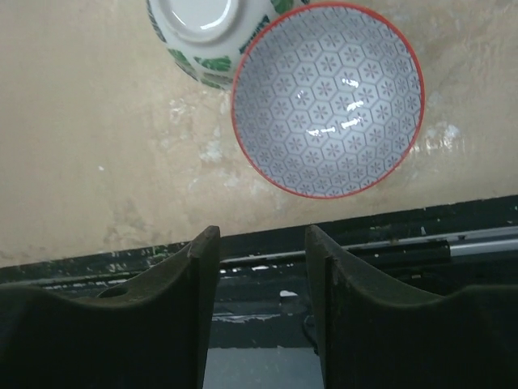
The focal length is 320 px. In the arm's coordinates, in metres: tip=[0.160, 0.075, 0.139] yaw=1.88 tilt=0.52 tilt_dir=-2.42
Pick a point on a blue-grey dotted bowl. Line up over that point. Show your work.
Blue-grey dotted bowl: pixel (328, 95)
Going straight down, the gripper lands at: (290, 173)
Offset right in the picture ≈ 0.022 m
Offset up in the picture ≈ 0.052 m
Picture right, in the arm's axes = (cos(yaw), sin(yaw)) = (cos(1.88), sin(1.88)) = (-0.304, 0.953)
Picture up, in the arm's axes = (-sin(yaw), cos(yaw)) = (-0.953, -0.304)
Move = offset right × picture right + offset up × picture up = 0.022 × (-0.304, 0.953) + 0.052 × (-0.953, -0.304) = (-0.056, 0.005) m
Goal = tip + move = (0.160, 0.075) + (-0.056, 0.005) = (0.104, 0.080) m
Distance to move = √((-0.056)² + 0.005²) = 0.056 m
Already lined up (within 0.02 m)? 0.056 ≥ 0.02, so no
